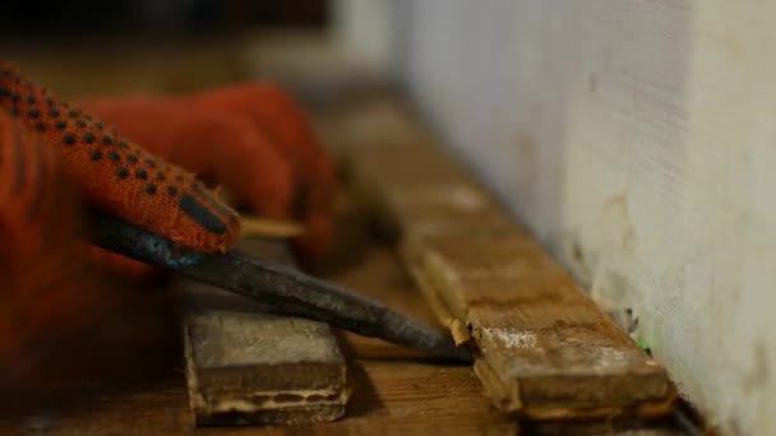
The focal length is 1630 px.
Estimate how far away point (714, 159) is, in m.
0.599
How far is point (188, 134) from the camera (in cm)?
79.1
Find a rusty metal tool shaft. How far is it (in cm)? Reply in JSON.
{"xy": [277, 288], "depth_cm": 65.2}
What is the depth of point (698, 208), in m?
0.610
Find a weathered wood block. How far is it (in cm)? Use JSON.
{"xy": [506, 290], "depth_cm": 69.6}
